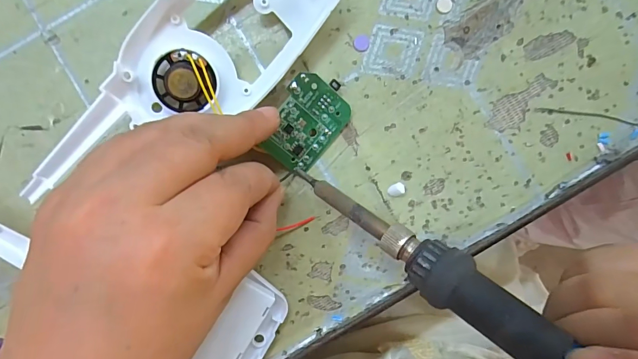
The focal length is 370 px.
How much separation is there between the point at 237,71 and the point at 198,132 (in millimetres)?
63

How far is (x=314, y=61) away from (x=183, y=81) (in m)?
0.063

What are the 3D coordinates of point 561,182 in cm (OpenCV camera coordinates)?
(11.9, 0.1, 18.6)

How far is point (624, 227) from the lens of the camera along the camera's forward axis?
1.745 feet

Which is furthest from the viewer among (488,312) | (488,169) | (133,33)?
(488,169)

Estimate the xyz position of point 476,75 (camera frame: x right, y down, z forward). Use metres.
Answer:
(0.078, -0.052, 0.188)

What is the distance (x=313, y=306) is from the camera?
0.185 m

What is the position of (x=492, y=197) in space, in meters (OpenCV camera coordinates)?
(0.085, 0.009, 0.185)

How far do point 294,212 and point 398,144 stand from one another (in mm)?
61

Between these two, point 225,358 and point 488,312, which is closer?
point 488,312

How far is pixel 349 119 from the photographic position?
0.608 feet

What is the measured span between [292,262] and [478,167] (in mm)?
103

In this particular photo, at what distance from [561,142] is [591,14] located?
64 mm

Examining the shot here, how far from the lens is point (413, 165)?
0.187 meters

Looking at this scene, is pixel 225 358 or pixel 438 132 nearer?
pixel 225 358

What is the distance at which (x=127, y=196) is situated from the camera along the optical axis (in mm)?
112

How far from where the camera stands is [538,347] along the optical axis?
0.383 ft

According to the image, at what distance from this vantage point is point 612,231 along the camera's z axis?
55.4 centimetres

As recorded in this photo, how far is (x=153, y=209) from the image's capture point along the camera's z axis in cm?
11.2

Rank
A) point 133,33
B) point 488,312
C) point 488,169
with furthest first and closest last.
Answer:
point 488,169 > point 133,33 > point 488,312

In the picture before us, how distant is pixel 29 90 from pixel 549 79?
0.258 meters

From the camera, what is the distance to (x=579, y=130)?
0.188 m

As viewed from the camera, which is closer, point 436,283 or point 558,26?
point 436,283
